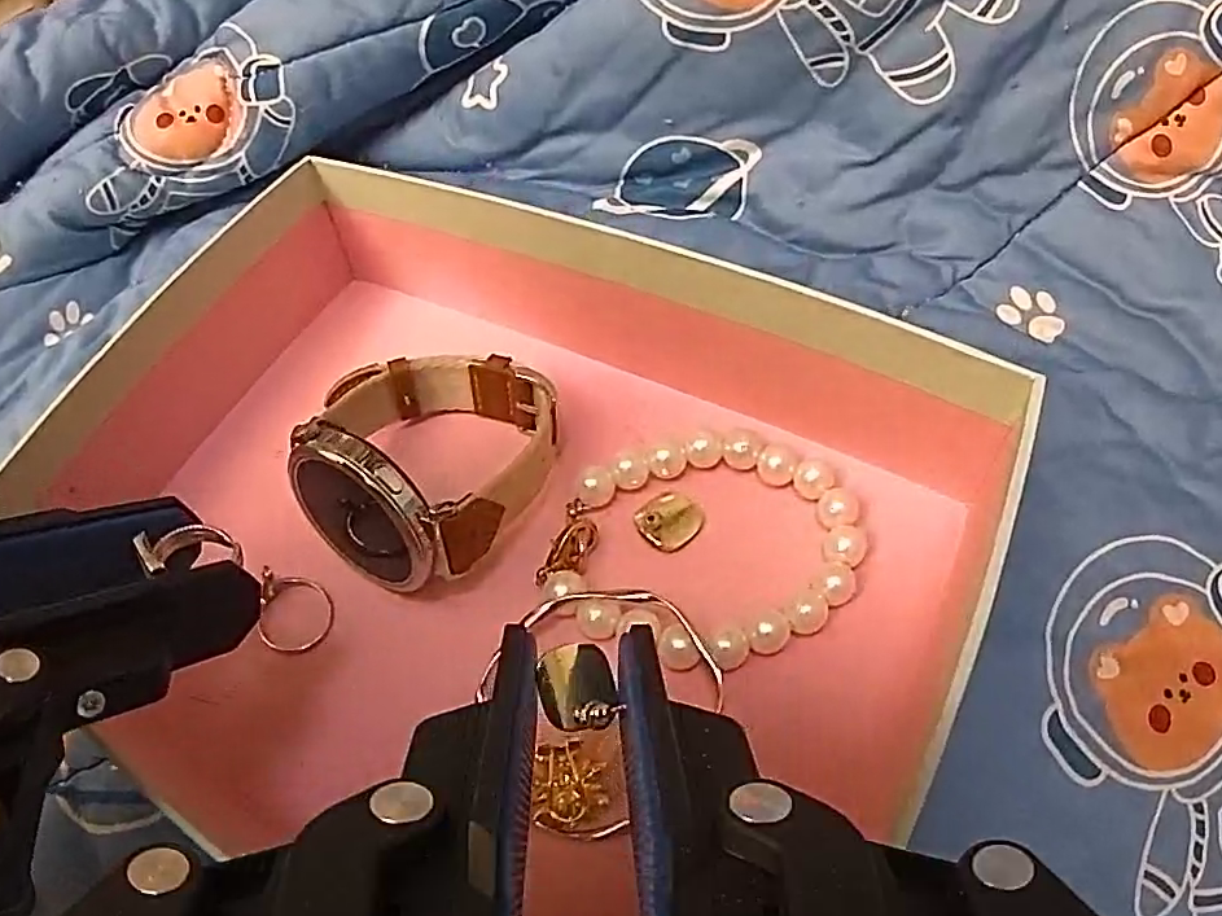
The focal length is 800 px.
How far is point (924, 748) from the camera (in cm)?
10.5
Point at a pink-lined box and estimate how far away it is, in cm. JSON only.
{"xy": [347, 270], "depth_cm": 24.3}
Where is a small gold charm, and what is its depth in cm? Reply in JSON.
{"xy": [671, 521], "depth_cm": 18.3}
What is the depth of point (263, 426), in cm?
21.6
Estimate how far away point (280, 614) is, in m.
0.182
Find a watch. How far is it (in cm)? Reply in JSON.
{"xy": [368, 509], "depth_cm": 16.2}
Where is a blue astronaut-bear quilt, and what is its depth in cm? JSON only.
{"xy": [1153, 42], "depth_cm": 16.5}
